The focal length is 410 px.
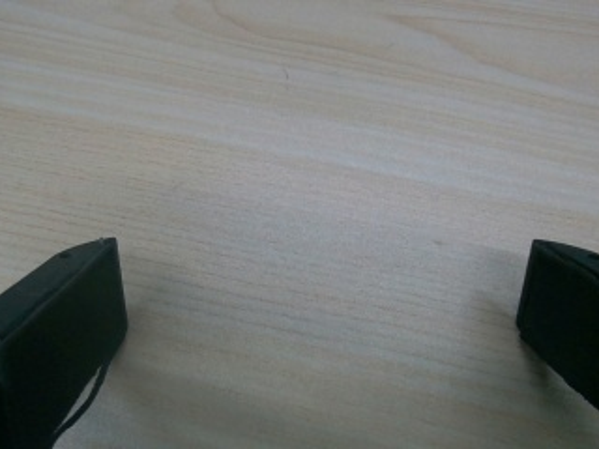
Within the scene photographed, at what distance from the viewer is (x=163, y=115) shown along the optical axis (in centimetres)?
13.8

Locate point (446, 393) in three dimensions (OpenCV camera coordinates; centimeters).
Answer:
(3.5, 4.1, 9.9)

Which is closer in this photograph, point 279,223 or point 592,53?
point 279,223

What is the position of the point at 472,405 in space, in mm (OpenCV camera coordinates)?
(41, 43, 98)

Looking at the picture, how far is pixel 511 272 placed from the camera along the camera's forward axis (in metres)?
0.115

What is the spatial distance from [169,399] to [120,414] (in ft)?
0.039

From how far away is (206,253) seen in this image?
114 millimetres

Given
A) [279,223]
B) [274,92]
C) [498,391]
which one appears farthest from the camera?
[274,92]

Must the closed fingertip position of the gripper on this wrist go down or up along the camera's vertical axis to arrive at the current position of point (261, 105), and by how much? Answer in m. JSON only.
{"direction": "up", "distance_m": 0.050}

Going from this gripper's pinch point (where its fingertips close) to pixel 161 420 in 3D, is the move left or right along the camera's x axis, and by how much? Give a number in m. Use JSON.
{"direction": "left", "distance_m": 0.037}

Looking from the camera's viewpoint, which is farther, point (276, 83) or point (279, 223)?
point (276, 83)

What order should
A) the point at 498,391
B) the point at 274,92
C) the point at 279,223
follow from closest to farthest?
the point at 498,391, the point at 279,223, the point at 274,92

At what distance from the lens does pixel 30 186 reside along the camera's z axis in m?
0.122

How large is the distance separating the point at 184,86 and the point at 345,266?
0.288 feet

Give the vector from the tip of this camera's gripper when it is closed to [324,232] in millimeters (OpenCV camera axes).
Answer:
(3, -6, 6)

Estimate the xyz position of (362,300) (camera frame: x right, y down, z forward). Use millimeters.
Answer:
(17, 20, 109)

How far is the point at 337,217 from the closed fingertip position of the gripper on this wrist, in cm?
1.6

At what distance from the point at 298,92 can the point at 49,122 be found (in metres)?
0.087

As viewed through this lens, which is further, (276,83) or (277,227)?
(276,83)

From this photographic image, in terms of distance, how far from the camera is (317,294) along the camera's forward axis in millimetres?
109

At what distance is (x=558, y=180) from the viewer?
13.0 cm

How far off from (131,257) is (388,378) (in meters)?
0.076

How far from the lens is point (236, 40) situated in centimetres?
15.8

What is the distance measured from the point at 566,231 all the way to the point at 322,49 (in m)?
0.104

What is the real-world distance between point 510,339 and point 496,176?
52mm

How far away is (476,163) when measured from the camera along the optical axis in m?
0.133

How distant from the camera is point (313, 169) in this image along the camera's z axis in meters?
0.130
